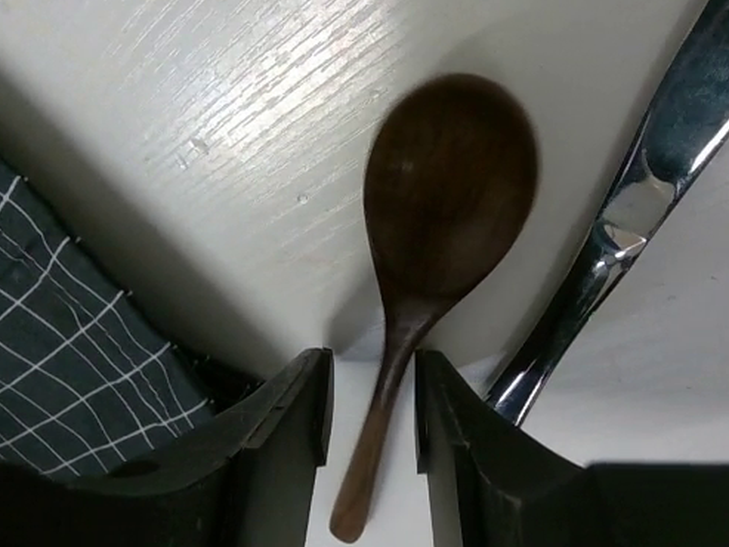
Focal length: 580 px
From the lens, the spot at pixel <531, 391> is about 141 millimetres away.
The segment joining the spot at pixel <531, 391> and the spot at pixel <121, 312> has a length of 102 millimetres.
From the viewpoint of this photo, the spot at pixel <229, 40> is 115 millimetres away.
Between the spot at pixel <277, 543> and the spot at pixel <104, 155>, the one that lies farther from the camera is the spot at pixel <104, 155>.
The distance between the lens and the spot at pixel <419, 92> is 111 millimetres.
